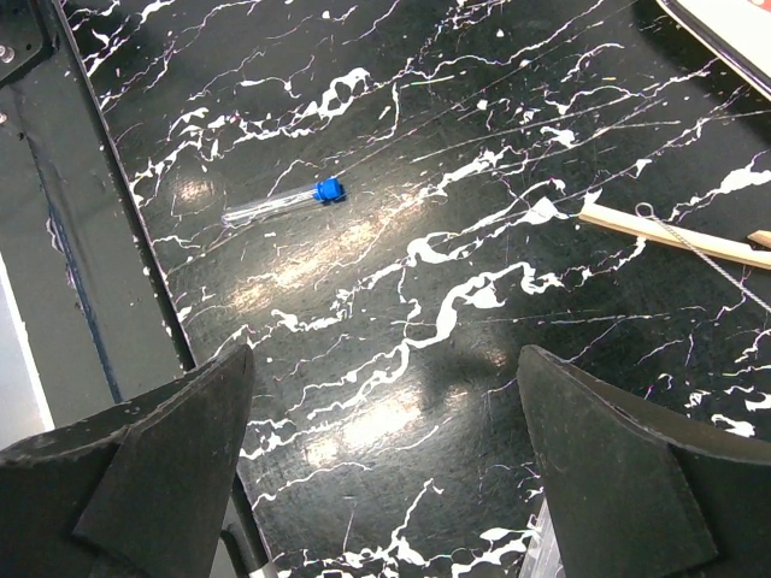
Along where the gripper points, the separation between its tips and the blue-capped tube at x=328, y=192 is 17.0 cm.
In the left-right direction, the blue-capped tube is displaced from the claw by 3.8 cm left.
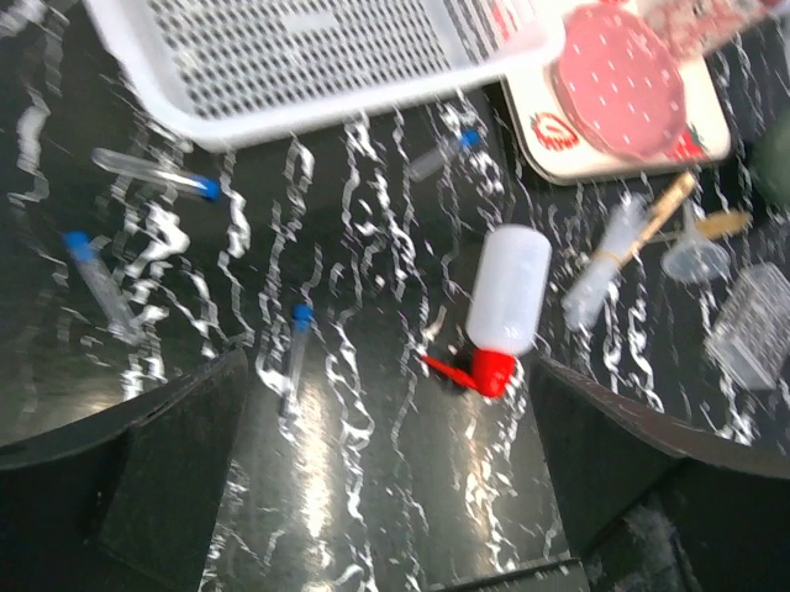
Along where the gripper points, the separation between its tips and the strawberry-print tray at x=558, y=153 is 37.6 cm.
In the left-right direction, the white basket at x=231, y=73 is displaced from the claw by 13.7 cm left.
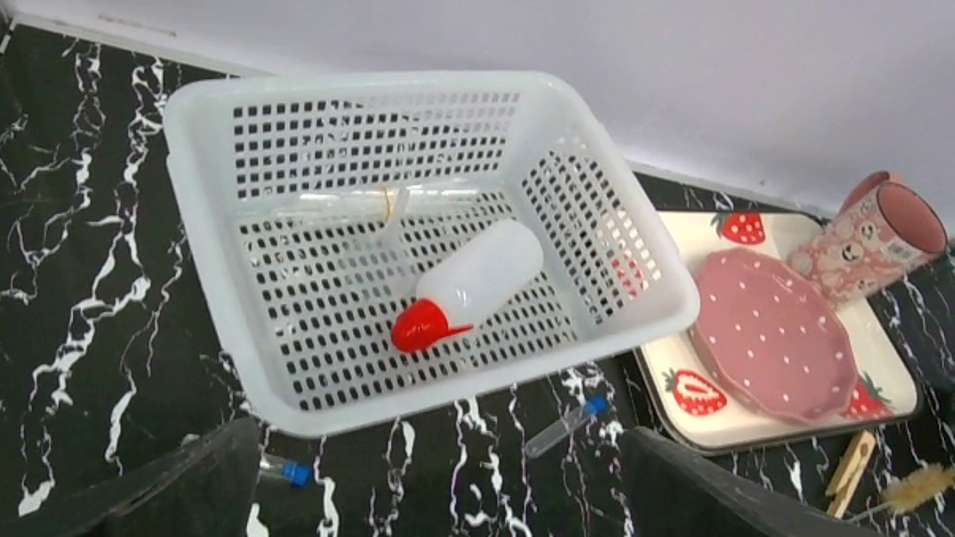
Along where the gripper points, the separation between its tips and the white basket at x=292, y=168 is 35.2 cm.
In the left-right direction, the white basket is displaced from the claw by 12.7 cm left.
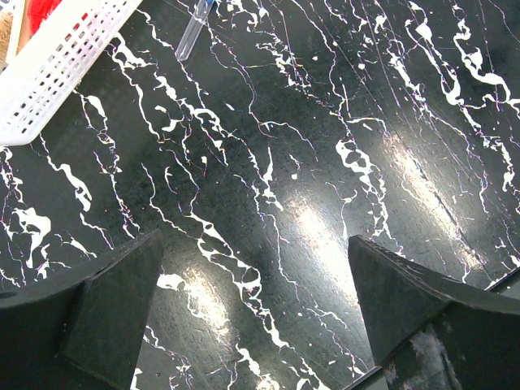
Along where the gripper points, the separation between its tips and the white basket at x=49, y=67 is 16.3 cm.
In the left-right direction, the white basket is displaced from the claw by 17.1 cm left.
